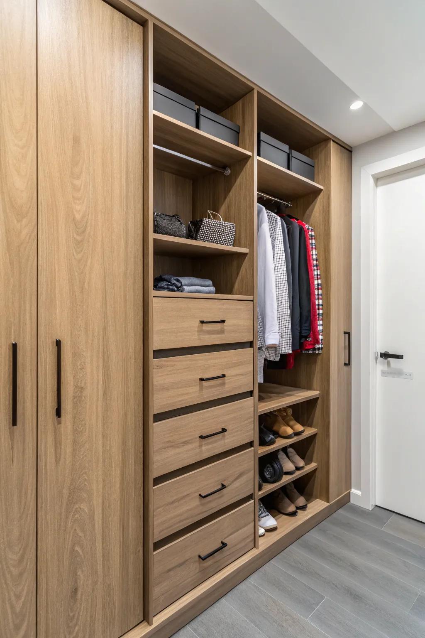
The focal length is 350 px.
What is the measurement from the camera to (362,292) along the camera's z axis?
2463 millimetres

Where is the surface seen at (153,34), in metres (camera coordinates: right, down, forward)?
(-0.24, -1.16, 1.44)

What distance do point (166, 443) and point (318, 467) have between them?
1.38m

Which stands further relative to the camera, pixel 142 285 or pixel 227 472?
pixel 227 472

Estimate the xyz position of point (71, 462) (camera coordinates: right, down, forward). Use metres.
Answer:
(-0.48, 0.49, 1.21)

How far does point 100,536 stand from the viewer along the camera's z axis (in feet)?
4.21

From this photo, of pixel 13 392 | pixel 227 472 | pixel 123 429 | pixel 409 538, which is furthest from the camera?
pixel 409 538

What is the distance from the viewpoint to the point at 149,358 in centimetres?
139

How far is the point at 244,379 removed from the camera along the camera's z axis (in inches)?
69.9

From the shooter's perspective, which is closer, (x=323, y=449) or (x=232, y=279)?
(x=232, y=279)

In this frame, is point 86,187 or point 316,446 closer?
point 86,187

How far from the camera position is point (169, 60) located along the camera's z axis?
1.58 m

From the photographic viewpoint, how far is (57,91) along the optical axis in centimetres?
118

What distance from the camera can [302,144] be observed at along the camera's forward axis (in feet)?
7.91

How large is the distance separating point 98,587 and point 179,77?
2.18 meters

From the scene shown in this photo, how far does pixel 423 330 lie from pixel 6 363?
2304 mm

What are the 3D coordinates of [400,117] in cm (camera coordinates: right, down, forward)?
(113, -121, 213)

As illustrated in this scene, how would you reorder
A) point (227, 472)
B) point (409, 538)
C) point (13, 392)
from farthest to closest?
point (409, 538) → point (227, 472) → point (13, 392)

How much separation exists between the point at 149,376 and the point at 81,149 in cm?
86

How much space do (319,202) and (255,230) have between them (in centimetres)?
82

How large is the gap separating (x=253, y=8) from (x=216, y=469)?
1.89 metres

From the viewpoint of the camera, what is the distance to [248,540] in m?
1.79

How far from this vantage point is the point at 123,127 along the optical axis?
1355 millimetres
